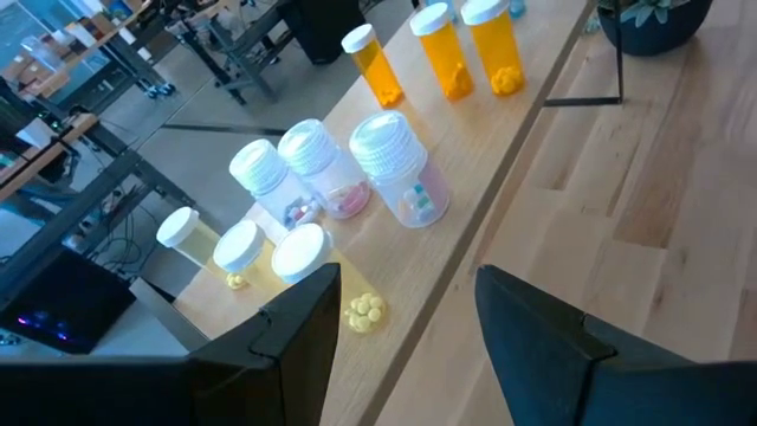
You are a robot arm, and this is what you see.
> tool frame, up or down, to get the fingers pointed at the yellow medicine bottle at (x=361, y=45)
Up
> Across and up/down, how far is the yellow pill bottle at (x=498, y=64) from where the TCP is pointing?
Right: 0.065 metres; up: 0.064 metres
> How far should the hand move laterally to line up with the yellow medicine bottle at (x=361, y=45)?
Left: 0.026 metres
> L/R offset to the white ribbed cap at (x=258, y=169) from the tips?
Left: 0.088 metres
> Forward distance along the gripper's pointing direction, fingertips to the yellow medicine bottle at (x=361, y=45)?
0.215 metres
